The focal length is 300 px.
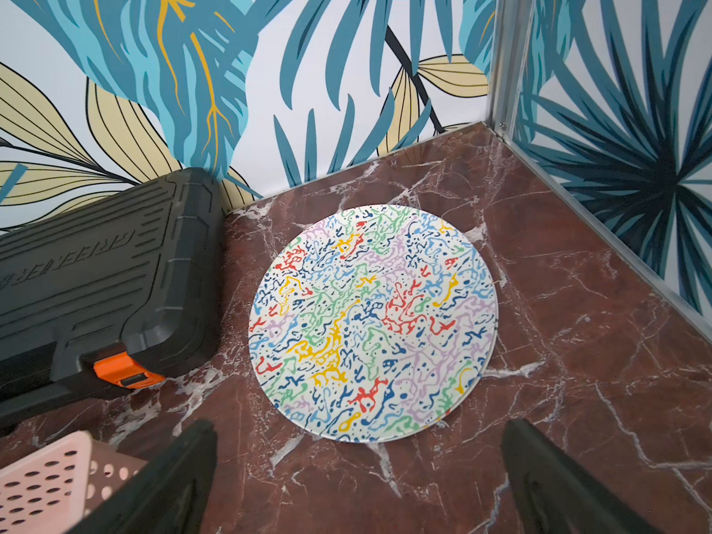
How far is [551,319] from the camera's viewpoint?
0.917 ft

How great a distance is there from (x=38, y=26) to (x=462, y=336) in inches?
21.04

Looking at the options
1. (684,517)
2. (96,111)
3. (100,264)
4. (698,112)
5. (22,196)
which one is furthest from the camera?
(22,196)

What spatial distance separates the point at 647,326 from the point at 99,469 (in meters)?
0.445

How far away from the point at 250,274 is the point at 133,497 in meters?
0.344

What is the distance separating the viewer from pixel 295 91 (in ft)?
1.378

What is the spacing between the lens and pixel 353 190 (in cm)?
44.8

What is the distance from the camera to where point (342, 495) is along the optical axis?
24.0 centimetres

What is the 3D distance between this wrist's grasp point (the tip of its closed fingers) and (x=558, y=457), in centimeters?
5.3

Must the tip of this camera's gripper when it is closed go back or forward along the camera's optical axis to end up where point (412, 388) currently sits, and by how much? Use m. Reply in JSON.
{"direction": "forward", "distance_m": 0.168}

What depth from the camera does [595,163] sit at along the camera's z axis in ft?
1.169

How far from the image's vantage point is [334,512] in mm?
235

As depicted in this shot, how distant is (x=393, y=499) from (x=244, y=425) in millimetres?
149

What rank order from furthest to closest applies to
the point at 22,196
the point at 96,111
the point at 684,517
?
1. the point at 22,196
2. the point at 96,111
3. the point at 684,517

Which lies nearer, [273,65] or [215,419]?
[215,419]

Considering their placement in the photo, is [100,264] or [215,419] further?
[100,264]

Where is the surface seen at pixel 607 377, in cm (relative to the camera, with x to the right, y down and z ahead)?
(20.4, 8.3, 24.3)

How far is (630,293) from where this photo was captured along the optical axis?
0.274m

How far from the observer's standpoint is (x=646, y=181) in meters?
0.303

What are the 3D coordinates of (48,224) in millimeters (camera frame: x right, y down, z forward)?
(-439, -57, 431)

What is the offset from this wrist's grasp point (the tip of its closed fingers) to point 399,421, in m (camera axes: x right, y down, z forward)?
(0.034, 0.068, 0.151)

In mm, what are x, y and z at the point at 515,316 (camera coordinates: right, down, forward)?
(154, 44, 289)

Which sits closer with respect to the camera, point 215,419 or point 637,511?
point 637,511

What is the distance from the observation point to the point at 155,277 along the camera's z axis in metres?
0.315

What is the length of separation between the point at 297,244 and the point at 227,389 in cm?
17.1

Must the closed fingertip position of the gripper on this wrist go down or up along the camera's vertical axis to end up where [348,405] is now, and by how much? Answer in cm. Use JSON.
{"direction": "down", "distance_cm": 6.5}

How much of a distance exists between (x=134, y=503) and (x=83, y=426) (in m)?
0.369
